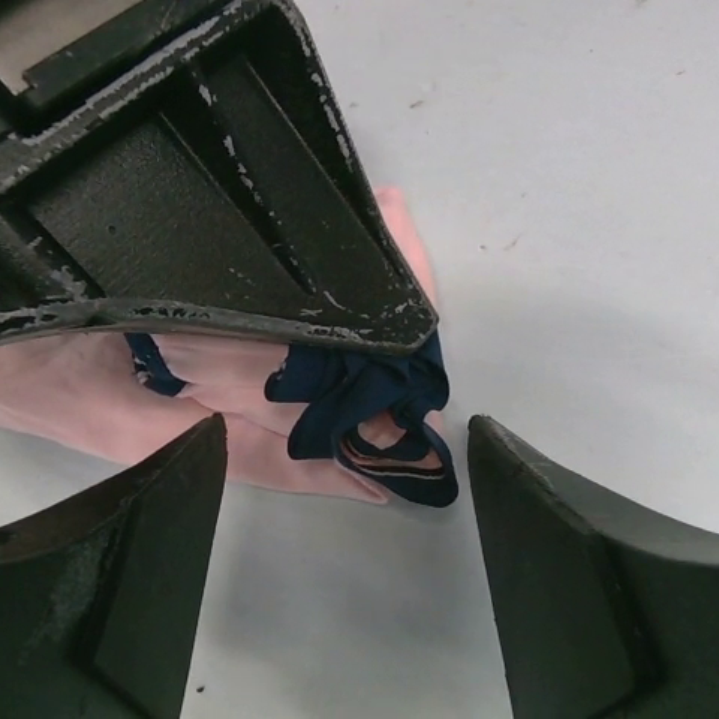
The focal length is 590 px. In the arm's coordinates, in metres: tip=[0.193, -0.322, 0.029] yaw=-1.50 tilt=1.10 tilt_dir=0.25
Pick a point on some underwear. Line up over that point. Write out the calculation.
Underwear: pixel (244, 402)
Spot straight below the gripper: (345, 433)
Error right in the picture ≈ -0.033 m
Error up in the picture ≈ 0.010 m
Picture right, in the arm's axes = (cos(yaw), sin(yaw)) = (cos(-1.50), sin(-1.50)) = (0.071, -0.997)
Picture up, in the arm's axes = (-sin(yaw), cos(yaw)) = (0.997, 0.071)
Move = error right * picture right + error up * picture up = -0.033 * (0.071, -0.997) + 0.010 * (0.997, 0.071) = (0.008, 0.034) m
Target = tip + move = (0.193, -0.322) + (0.008, 0.034) = (0.201, -0.288) m
Length of the move = sqrt(0.008^2 + 0.034^2) = 0.035 m
Lined up to begin with (within 0.02 m)? 0.035 >= 0.02, so no
